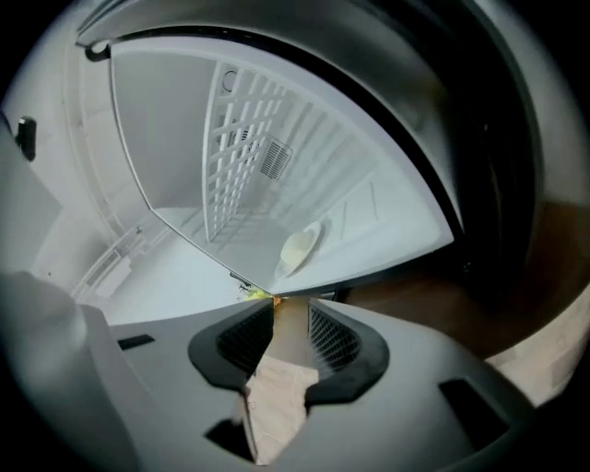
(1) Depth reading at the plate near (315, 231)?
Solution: 0.291 m
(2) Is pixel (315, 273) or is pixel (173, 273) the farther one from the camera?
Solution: pixel (173, 273)
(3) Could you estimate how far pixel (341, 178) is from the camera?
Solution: 0.278 m
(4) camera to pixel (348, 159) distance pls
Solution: 0.244 m
